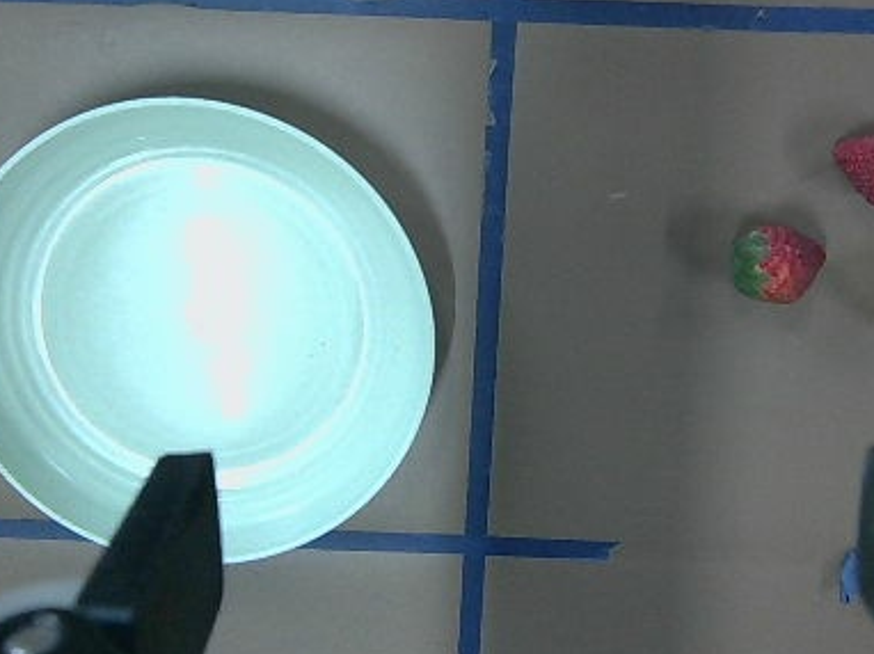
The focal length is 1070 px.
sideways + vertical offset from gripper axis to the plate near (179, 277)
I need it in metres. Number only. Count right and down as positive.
-0.133, 0.042

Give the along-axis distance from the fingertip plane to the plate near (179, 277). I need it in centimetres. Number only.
27.5

